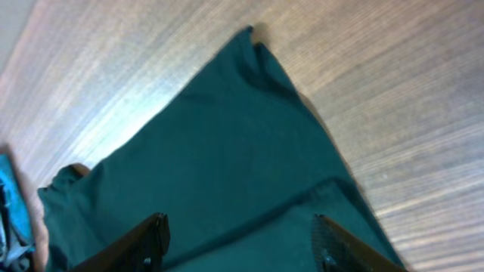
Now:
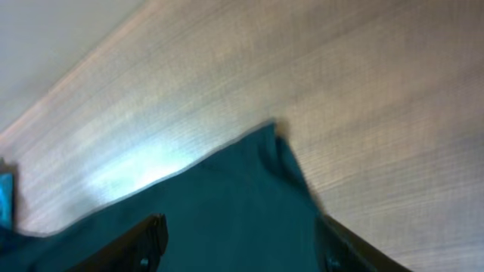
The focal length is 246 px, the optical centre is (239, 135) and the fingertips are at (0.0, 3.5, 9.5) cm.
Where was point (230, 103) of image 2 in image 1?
[197, 24]
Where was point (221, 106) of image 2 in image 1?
[188, 30]
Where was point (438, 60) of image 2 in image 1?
out of view
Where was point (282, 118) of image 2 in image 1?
[258, 25]
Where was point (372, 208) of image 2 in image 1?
[369, 104]
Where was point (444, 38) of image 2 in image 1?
out of view
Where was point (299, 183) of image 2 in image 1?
[289, 93]
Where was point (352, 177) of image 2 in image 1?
[344, 74]
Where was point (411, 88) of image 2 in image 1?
out of view
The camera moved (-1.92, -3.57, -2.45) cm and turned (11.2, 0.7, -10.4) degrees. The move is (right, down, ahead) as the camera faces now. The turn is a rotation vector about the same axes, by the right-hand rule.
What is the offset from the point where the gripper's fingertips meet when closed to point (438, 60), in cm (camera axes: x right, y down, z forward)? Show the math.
Same point in image 1: out of view, so can't triangulate
Depth by eye ≈ 22.3 cm
Right of the camera ≈ 18.2 cm
Down from the camera ≈ -6.9 cm
Offset = (right, down, depth) - fingertips = (18.2, -6.9, 22.3) - (0.0, 3.5, 9.5) = (18.2, -10.4, 12.8) cm
Would the fingertips close on that exact spot? no
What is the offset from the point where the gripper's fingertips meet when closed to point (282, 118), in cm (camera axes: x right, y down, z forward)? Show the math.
Same point in image 1: (258, 25)
Lens distortion: small
With the camera's turn undone = (258, 25) rotated by (-11.2, -0.7, 10.4) degrees = (268, 83)
Shift in y = 83 - 118 = -35 px
Pixels from centre = 83 - 135 = -52 px
Depth = (focal length * move down - pixels from centre * move ahead) / shift = (246 * (-3.57) - (-52) * (-2.45)) / (-35) = (-878.22 - 127.4) / (-35) = -1005.62 / (-35) = 28.7 cm
Right of the camera = (x - centre x) * depth / focal length = (282 - 239) * 28.7 / 246 = 5.0 cm
Down from the camera = (y - centre y) * depth / focal length = (118 - 135) * 28.7 / 246 = -2.0 cm
Offset = (right, down, depth) - fingertips = (5.0, -2.0, 28.7) - (0.0, 3.5, 9.5) = (5.0, -5.5, 19.2) cm
Would the fingertips close on that exact spot? no
